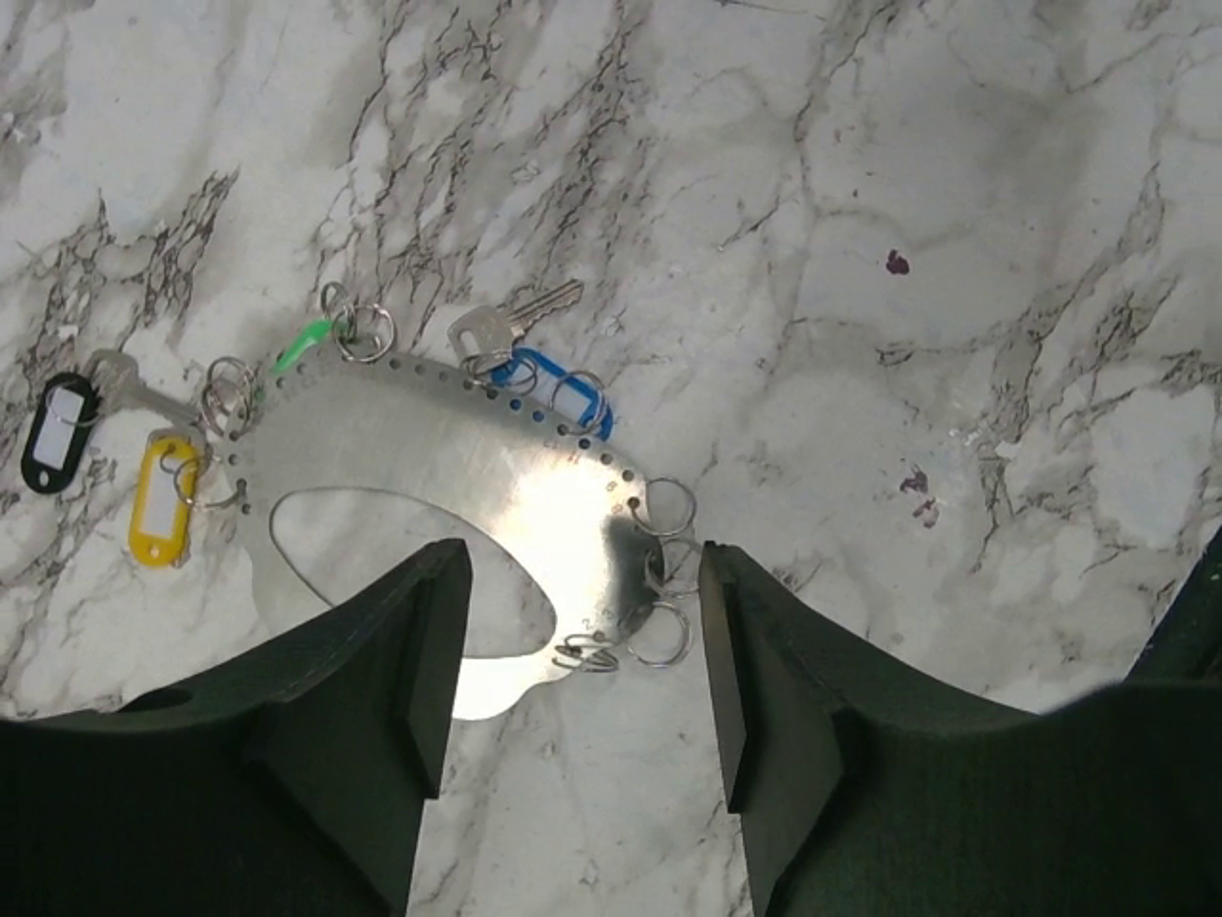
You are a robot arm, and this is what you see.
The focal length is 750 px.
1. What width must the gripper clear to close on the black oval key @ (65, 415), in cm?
2
